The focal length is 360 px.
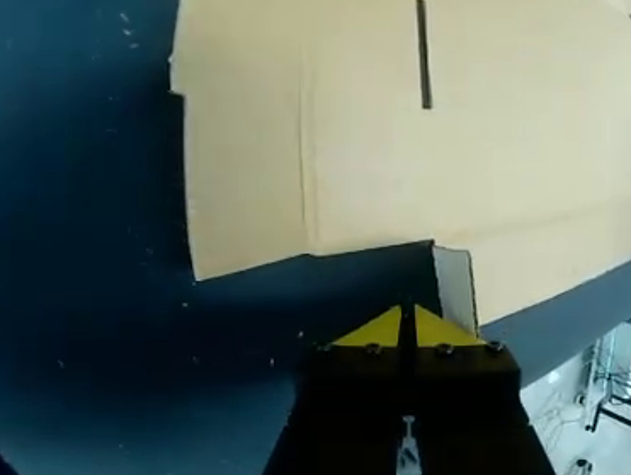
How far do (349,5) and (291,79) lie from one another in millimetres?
34

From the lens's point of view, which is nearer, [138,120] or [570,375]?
[138,120]

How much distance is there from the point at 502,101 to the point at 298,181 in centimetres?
9.1

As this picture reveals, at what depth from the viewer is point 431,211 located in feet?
0.401

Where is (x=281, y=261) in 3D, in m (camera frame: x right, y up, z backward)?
(-0.011, -0.008, -0.112)

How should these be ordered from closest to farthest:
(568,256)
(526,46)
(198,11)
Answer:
(198,11)
(526,46)
(568,256)

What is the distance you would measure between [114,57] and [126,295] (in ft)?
0.232

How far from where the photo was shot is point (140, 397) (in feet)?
0.346

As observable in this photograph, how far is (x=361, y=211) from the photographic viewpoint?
115mm

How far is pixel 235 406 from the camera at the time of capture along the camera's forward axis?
0.377 feet

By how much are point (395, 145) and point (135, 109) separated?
8.6 centimetres

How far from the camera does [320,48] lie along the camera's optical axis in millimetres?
103

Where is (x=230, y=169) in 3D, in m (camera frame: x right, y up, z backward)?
(-0.025, 0.019, -0.102)

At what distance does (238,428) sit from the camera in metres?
0.116

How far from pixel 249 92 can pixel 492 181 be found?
0.097 metres

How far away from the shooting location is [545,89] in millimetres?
129

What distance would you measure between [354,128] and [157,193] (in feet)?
0.214

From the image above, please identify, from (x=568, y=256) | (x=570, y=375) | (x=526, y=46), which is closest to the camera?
(x=526, y=46)

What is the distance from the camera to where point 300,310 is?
11.6 centimetres

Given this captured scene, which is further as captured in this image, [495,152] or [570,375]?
[570,375]

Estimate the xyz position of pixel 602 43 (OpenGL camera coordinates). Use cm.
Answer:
(16.7, 11.4, -13.8)

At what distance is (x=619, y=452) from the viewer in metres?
1.843

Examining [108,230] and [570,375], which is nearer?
[108,230]
